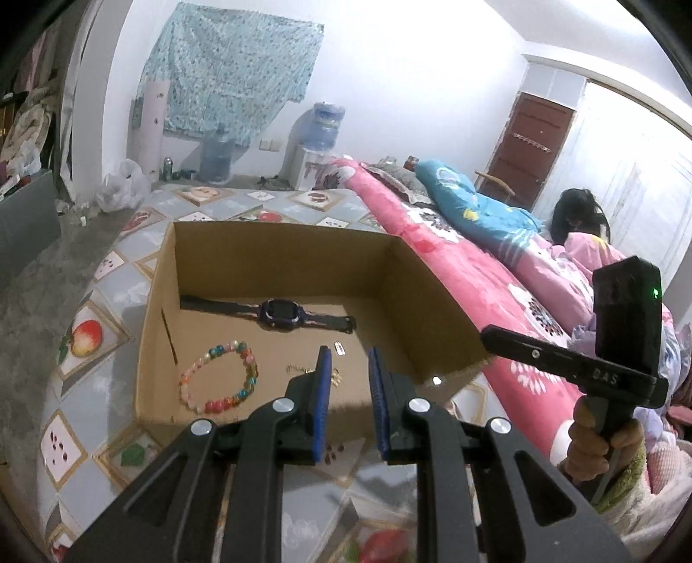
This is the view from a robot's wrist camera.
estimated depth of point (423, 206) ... 84.0 centimeters
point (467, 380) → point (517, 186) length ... 305.7 centimeters
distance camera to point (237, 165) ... 190.7 centimeters
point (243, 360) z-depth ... 27.4 centimeters
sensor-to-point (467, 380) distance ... 23.6 centimeters
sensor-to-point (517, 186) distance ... 236.3 centimeters
